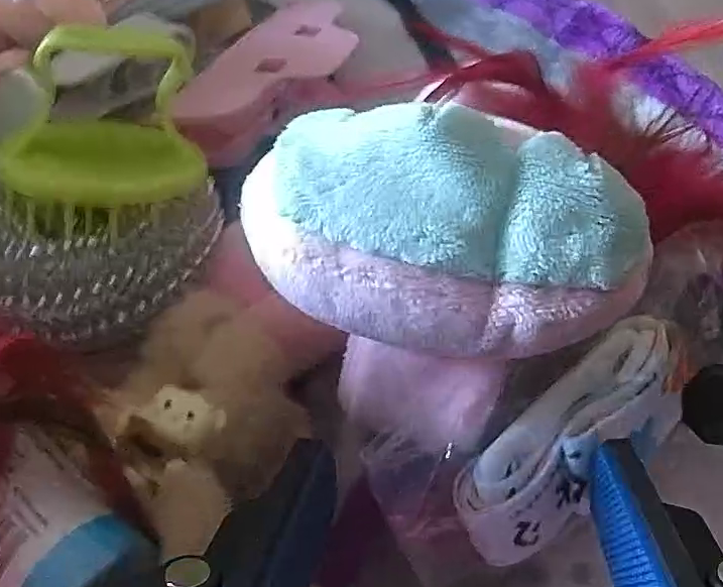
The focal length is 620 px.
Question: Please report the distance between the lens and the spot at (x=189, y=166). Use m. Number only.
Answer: 0.150

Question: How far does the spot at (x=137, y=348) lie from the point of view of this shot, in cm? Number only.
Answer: 13.8

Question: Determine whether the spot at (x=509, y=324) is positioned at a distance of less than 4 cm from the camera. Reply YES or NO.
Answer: NO.

